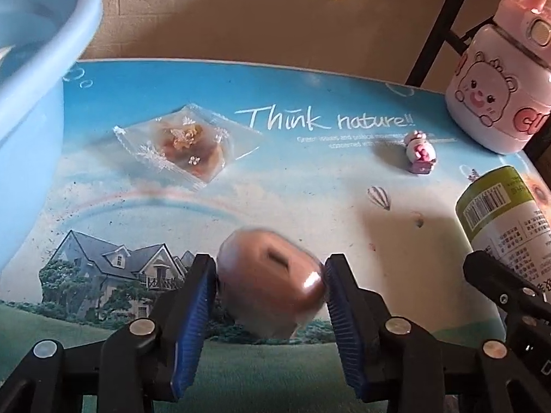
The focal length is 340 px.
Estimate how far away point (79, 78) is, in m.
0.232
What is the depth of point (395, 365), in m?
0.067
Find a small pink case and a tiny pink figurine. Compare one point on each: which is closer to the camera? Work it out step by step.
Small pink case: pixel (266, 276), depth: about 10.1 cm
Tiny pink figurine: pixel (419, 151), depth: about 21.7 cm
Depths: 10.1 < 21.7
Closer: small pink case
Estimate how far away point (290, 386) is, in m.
0.119
